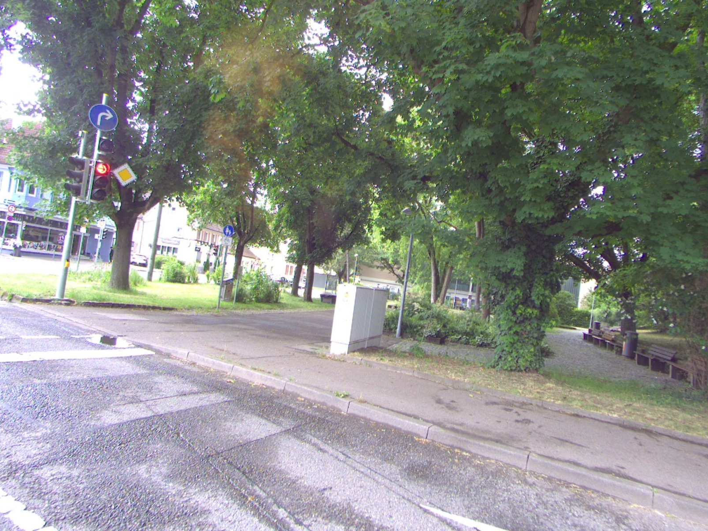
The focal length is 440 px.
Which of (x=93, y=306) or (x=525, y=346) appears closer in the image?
(x=525, y=346)

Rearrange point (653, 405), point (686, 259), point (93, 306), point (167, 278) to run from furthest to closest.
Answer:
point (167, 278) → point (93, 306) → point (653, 405) → point (686, 259)

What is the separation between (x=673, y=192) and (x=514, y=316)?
330 centimetres

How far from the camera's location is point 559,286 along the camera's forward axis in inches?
339

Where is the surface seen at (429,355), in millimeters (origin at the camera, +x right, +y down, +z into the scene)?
(1780, 2044, 10229)

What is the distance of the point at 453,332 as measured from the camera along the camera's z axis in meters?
15.6

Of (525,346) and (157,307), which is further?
(157,307)

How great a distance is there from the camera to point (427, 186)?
10039 millimetres

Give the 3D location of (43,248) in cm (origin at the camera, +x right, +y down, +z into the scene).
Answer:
(-2745, -141, 4017)

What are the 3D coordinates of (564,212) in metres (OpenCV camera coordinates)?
(3.98, -0.97, 8.08)

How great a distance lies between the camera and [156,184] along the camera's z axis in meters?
14.7

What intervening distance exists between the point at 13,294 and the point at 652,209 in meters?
12.8

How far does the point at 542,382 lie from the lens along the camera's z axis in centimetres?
765

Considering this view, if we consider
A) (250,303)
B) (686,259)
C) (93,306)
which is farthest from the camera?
(250,303)

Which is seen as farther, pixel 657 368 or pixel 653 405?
pixel 657 368

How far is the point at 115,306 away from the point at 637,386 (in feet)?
42.1

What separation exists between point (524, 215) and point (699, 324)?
4.25 meters

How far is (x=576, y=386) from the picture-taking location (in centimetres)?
808

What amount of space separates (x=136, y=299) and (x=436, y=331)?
9.83 metres

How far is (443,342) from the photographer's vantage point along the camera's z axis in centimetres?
1458

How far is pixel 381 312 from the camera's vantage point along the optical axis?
10103mm

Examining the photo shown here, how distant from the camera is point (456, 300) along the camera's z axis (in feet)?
196

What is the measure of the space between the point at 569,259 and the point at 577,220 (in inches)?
887
